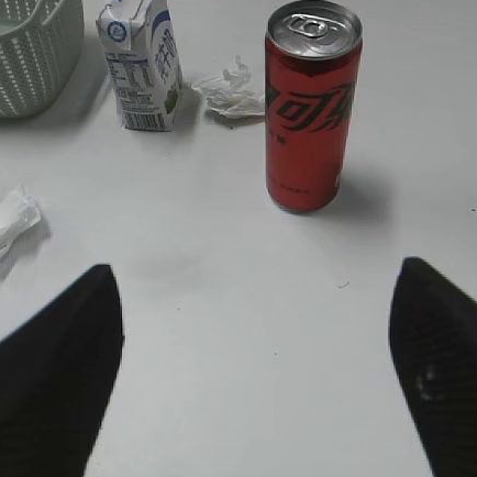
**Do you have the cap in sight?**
No

